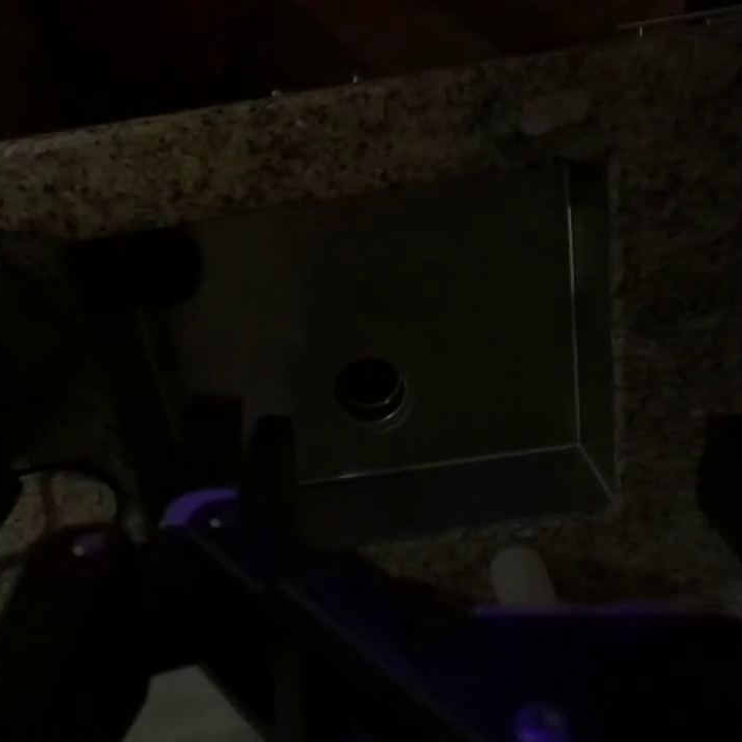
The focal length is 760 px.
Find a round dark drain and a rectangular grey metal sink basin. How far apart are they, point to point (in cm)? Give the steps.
Round dark drain: pixel (373, 389), depth ~ 95.4 cm
Rectangular grey metal sink basin: pixel (480, 278), depth ~ 87.3 cm
Offset across the image ~ 17.8 cm
Depth offset = 95.4 - 87.3 = 8.1 cm
Distance = sqrt(offset across the image**2 + depth offset**2) = sqrt(17.8**2 + 8.1**2) = 19.6 cm
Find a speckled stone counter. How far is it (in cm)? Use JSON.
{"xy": [191, 166], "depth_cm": 67.9}
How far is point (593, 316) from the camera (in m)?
0.816
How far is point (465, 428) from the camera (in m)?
0.967
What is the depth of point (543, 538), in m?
0.854
